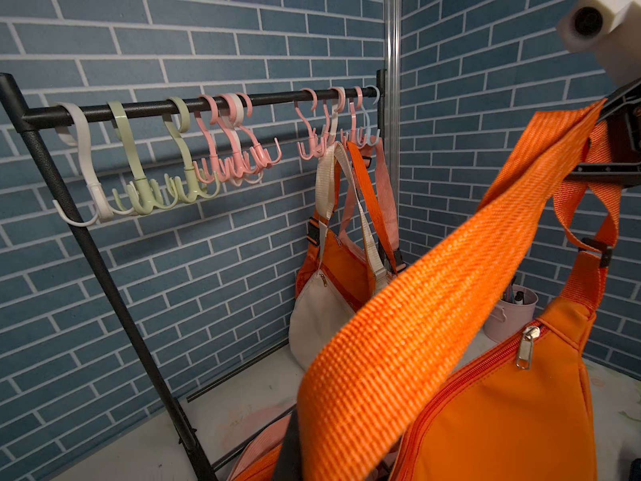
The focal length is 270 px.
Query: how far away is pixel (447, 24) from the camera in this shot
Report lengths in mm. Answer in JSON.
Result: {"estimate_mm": 739}
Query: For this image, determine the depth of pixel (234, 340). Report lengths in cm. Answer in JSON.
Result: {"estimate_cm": 71.4}
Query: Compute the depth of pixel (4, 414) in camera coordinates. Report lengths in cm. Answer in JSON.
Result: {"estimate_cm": 44.8}
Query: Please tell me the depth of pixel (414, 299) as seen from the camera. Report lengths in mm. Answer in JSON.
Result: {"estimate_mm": 71}
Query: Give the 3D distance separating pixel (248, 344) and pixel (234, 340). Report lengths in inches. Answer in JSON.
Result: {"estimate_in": 2.0}
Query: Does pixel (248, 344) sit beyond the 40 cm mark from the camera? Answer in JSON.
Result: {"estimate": true}
